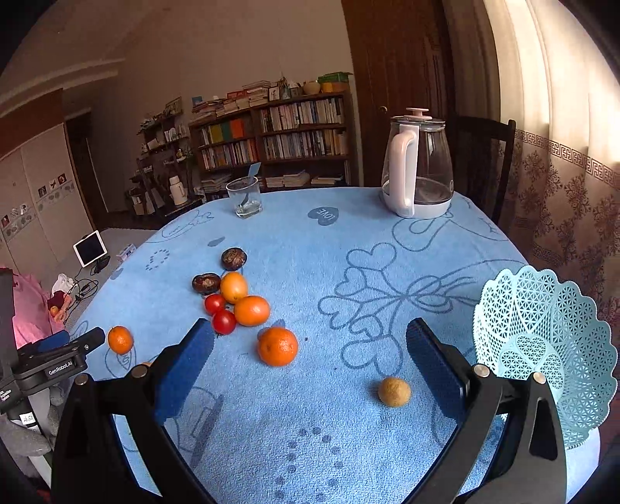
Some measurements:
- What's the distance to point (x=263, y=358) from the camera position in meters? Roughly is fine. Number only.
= 0.21
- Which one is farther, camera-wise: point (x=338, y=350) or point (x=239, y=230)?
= point (x=239, y=230)
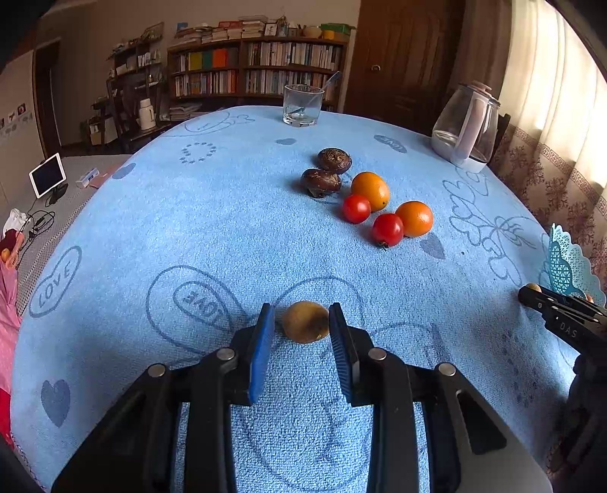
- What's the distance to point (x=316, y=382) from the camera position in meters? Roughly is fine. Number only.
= 0.11
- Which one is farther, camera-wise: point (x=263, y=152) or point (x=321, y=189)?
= point (x=263, y=152)
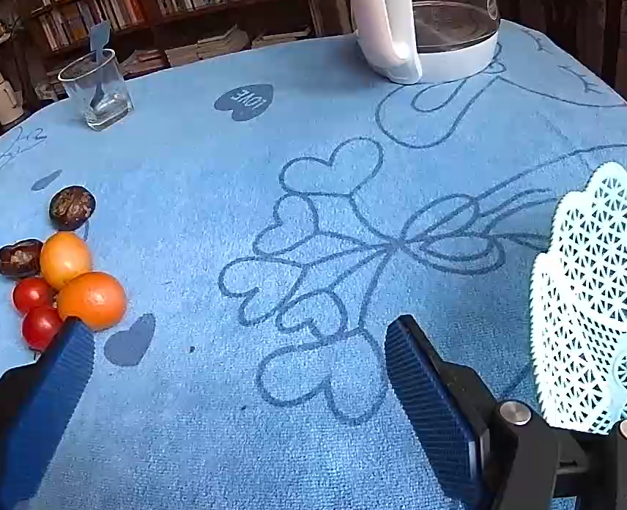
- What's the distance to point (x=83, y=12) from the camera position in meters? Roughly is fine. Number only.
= 1.83
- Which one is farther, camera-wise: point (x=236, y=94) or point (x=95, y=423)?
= point (x=236, y=94)
